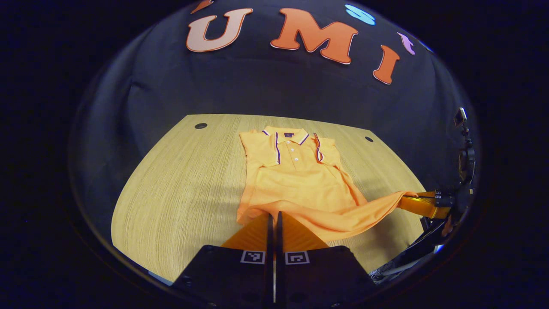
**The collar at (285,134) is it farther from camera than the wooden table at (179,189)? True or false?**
true

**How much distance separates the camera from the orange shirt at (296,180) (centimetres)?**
The camera sees the orange shirt at (296,180) at a depth of 33.3 centimetres.

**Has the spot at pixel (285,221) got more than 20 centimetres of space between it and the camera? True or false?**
false

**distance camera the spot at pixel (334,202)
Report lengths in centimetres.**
The spot at pixel (334,202) has a depth from the camera of 28.8 centimetres.

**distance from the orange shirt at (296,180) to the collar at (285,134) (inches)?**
As the crow flies, the orange shirt at (296,180) to the collar at (285,134) is 10.0 inches.

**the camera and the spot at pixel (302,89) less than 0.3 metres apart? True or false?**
false

